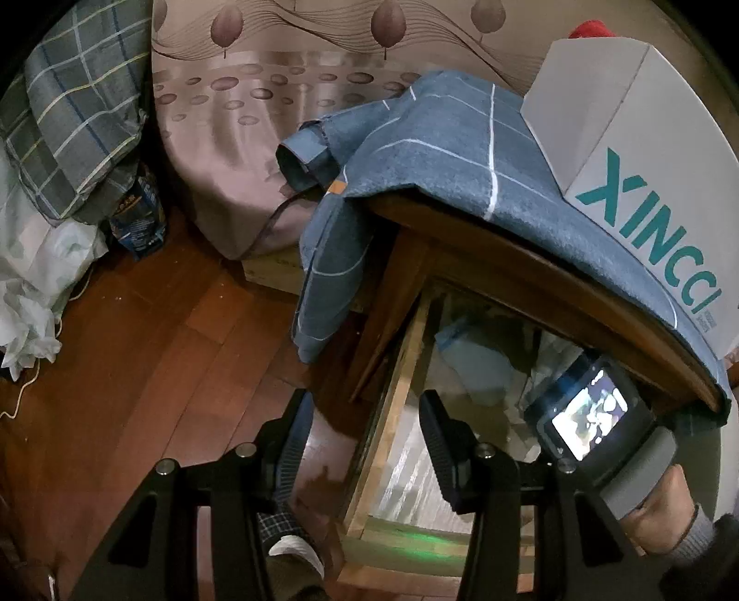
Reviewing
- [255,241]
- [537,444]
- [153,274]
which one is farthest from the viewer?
[153,274]

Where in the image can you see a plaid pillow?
(78, 115)

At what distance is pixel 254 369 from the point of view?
56.3 centimetres

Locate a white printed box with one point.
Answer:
(647, 162)

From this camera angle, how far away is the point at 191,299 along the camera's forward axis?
607mm

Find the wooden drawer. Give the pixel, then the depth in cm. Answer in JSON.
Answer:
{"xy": [393, 416], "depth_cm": 20.9}

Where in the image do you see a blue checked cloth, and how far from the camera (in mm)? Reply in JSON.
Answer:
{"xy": [439, 153], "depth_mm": 105}

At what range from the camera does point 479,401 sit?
0.297 metres

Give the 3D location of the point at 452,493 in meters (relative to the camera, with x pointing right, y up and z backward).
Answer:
(0.026, -0.052, -0.071)

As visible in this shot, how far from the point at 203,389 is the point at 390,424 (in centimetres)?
48.3

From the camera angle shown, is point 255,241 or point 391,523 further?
point 255,241

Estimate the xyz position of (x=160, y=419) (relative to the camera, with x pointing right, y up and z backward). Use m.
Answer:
(-0.441, -0.215, -0.464)

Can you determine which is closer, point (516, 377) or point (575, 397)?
point (575, 397)

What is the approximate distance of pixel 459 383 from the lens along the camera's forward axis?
0.999 feet

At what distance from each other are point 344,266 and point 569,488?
15.9 cm

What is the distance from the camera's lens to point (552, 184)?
12.8 cm

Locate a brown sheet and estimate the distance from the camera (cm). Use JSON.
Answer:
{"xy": [259, 138], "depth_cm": 40.3}

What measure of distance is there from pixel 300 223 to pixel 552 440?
442 millimetres

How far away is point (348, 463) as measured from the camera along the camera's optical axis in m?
0.509

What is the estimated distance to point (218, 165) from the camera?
41.9 cm

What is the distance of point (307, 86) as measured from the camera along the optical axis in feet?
1.068

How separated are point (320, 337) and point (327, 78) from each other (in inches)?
15.33
